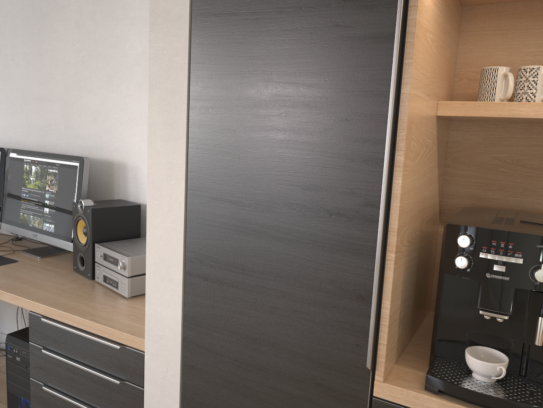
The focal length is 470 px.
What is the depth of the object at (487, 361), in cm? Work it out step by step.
Edge pixels: (465, 361), (508, 361)
Real size ≈ 10.3 cm
Size in pixels = 508 − 465 = 43 px
Distance = focal length × real size ÷ size in pixels = 470 × 10.3 ÷ 43 = 112.6 cm
